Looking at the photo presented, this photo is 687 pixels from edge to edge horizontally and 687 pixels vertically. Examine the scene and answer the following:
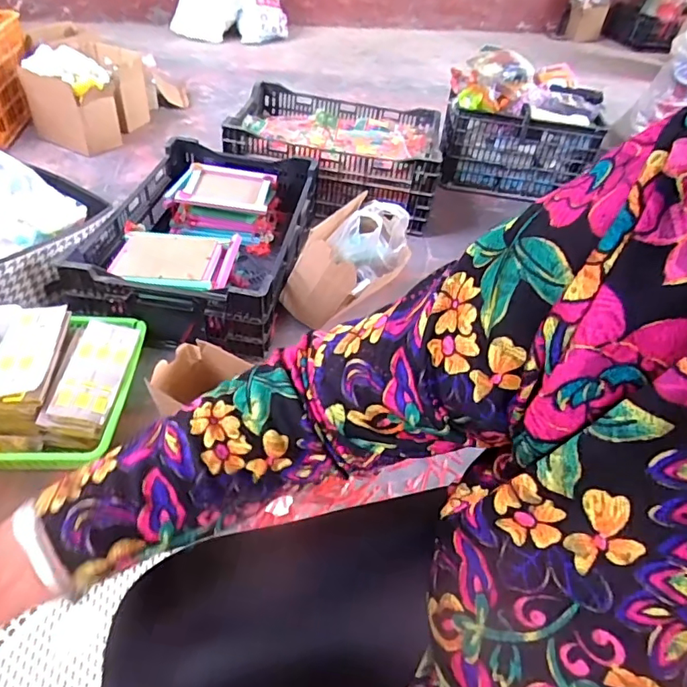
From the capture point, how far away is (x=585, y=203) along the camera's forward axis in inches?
7.62

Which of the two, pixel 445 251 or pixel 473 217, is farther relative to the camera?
pixel 473 217

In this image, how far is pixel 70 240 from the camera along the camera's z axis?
1054 mm

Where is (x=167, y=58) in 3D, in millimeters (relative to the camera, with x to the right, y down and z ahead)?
(-845, -1374, 2442)

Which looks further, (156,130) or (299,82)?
(299,82)

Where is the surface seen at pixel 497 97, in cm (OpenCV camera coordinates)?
(48.3, -77.4, 157.6)

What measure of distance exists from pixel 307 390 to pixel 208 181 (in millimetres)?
1148

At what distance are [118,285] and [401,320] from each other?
860 mm

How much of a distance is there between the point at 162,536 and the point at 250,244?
44.60 inches

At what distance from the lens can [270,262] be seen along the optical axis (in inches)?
53.19

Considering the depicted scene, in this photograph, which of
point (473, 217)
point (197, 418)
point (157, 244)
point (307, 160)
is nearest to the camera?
point (197, 418)

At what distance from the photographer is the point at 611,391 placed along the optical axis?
7.28 inches

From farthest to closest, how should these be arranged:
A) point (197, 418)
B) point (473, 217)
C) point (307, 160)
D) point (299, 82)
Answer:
point (299, 82), point (473, 217), point (307, 160), point (197, 418)

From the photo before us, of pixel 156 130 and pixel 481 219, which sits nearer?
pixel 481 219

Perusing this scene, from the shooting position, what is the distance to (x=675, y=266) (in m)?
0.161

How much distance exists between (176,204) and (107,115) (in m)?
0.664

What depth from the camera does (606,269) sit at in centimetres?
16.9

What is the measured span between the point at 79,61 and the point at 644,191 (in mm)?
1887

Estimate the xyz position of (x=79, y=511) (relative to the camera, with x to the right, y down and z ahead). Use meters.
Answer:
(-0.140, 0.089, 0.279)

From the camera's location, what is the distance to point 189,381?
0.846 meters

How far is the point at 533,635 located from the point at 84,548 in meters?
0.223

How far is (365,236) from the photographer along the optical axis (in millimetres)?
1177

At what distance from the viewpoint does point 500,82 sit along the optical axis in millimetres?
1605
